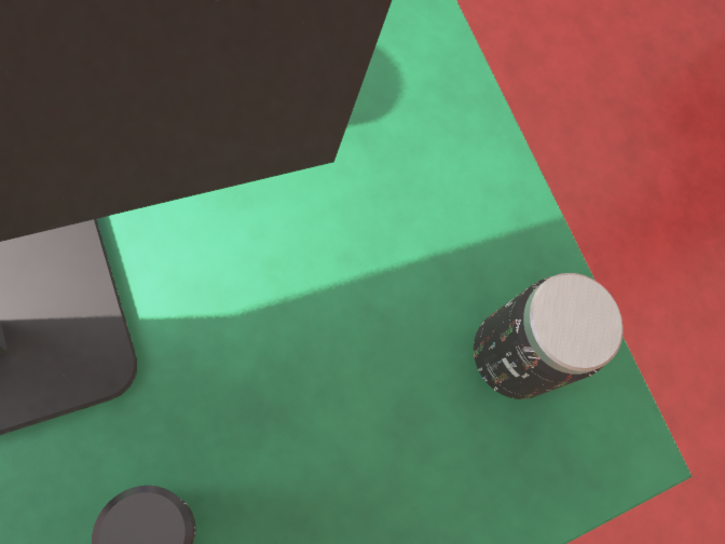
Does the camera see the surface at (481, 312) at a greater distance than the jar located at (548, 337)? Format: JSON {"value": true}
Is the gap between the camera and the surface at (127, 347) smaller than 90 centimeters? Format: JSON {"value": true}
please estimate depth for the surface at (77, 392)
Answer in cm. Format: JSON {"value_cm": 53.9}
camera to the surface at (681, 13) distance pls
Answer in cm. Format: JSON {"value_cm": 193.0}
